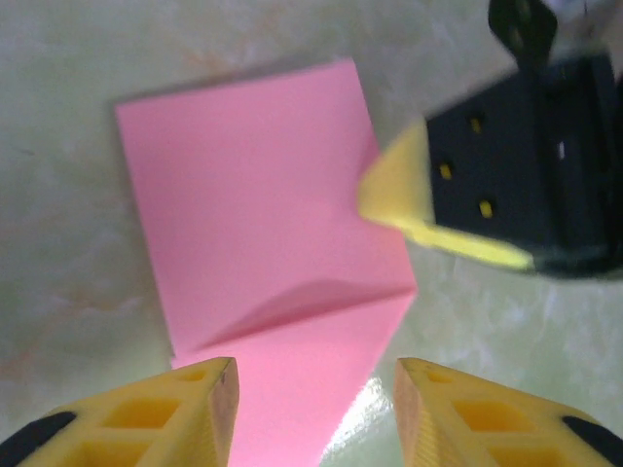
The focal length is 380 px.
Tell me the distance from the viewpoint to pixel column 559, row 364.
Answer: Measured from the camera, pixel column 559, row 364 is 237 mm away.
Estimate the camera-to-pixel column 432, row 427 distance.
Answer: The distance from the camera to pixel column 432, row 427 is 69 mm.
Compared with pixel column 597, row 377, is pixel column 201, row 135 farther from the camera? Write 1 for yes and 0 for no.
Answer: 0
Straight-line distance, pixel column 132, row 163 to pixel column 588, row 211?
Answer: As the crow flies, pixel column 132, row 163 to pixel column 588, row 211 is 162 mm.
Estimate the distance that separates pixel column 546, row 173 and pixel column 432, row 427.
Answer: From pixel column 546, row 173 to pixel column 432, row 427 it is 81 mm.
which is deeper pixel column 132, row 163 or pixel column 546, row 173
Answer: Between pixel column 132, row 163 and pixel column 546, row 173, the object deeper in the scene is pixel column 132, row 163.
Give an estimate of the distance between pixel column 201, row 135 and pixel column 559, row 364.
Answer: In the real scene, pixel column 201, row 135 and pixel column 559, row 364 are separated by 249 mm, point to point.
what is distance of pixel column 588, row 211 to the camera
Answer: The range from the camera to pixel column 588, row 211 is 106 mm.
